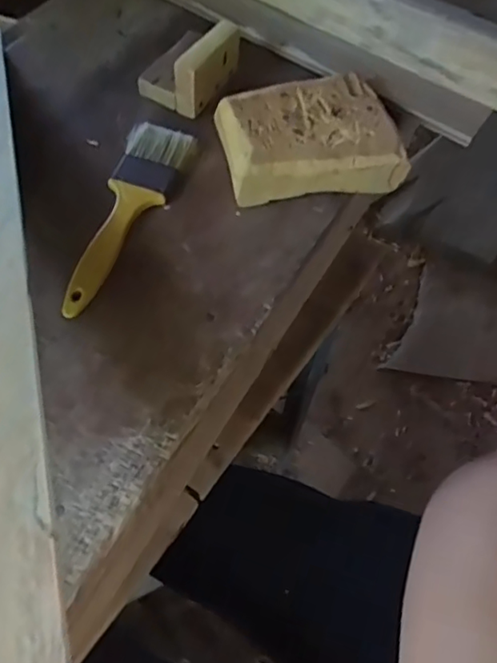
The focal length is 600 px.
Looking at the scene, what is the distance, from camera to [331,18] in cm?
54.0

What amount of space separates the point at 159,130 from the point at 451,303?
974mm

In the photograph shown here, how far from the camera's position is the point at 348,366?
1222mm

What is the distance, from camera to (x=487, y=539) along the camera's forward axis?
11.71 inches

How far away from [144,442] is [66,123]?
289 mm

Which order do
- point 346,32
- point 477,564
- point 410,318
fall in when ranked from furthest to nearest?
point 410,318 > point 346,32 > point 477,564

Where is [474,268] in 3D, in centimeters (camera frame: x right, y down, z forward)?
(51.2, -14.2, 133.0)

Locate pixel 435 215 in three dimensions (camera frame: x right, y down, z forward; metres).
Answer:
(0.423, -0.261, 1.329)

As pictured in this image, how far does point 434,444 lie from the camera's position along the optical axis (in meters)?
1.16

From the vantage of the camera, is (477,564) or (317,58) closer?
(477,564)

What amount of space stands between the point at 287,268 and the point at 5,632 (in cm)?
29.0

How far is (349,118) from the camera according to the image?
458mm

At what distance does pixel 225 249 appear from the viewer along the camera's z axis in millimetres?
433

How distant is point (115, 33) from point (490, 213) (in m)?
1.04

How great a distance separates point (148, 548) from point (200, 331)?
158 millimetres

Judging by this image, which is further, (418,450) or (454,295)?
(454,295)

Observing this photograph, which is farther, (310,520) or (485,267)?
(485,267)

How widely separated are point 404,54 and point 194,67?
195 mm

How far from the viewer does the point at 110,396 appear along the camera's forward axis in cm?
37.9

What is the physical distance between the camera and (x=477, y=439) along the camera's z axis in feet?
3.79

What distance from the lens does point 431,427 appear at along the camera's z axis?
116.8 cm

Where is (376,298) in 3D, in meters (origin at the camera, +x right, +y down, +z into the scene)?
(0.282, -0.073, 1.302)

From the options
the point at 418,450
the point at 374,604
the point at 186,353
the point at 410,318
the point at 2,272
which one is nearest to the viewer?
the point at 2,272
